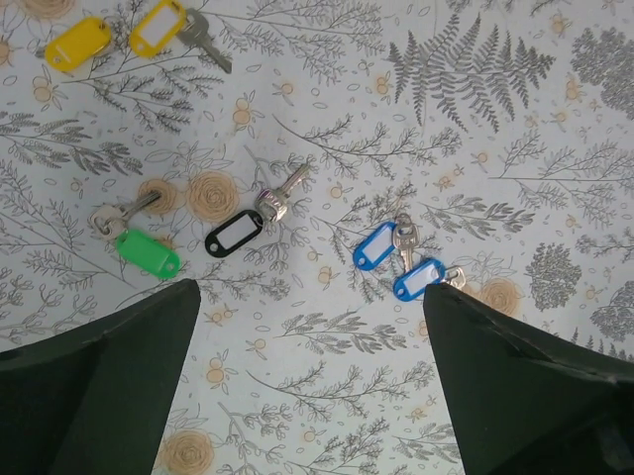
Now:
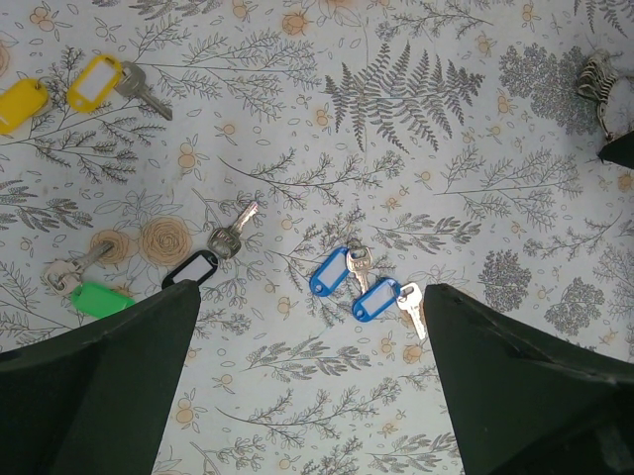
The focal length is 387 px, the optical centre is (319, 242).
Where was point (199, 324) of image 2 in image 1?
[238, 284]
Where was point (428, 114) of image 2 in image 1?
[492, 93]
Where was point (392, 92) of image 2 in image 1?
[457, 66]
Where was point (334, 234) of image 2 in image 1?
[383, 207]
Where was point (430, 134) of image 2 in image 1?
[492, 114]
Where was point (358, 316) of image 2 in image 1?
[398, 294]
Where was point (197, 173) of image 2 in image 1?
[251, 130]
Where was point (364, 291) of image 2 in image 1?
[407, 270]
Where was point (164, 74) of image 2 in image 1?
[227, 25]
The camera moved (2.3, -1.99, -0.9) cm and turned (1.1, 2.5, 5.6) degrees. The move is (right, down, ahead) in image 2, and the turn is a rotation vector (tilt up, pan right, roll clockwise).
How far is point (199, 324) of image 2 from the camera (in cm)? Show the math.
Same point in image 1: (238, 284)
Lens distortion: small
With the camera's turn undone = (238, 284) rotated by (-1.1, -2.5, -5.6) degrees = (225, 301)
Disparity in x = 225 - 199 = 26 px
Pixels from centre = 225 - 319 = -94 px
Depth = (focal length × move right - pixels from centre × move ahead) / disparity = (387 × 2.3 - (-94) × (-0.9)) / 26 = (890.1 - 84.6) / 26 = 805.5 / 26 = 31.0 cm
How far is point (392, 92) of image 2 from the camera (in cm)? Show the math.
Same point in image 1: (457, 66)
Lens distortion: small
With the camera's turn undone = (457, 66) rotated by (-1.1, -2.5, -5.6) degrees = (420, 66)
Disparity in x = 420 - 392 = 28 px
Pixels from centre = 420 - 319 = 101 px
Depth = (focal length × move right - pixels from centre × move ahead) / disparity = (387 × 2.3 - 101 × (-0.9)) / 28 = (890.1 - (-90.9)) / 28 = 981 / 28 = 35.0 cm
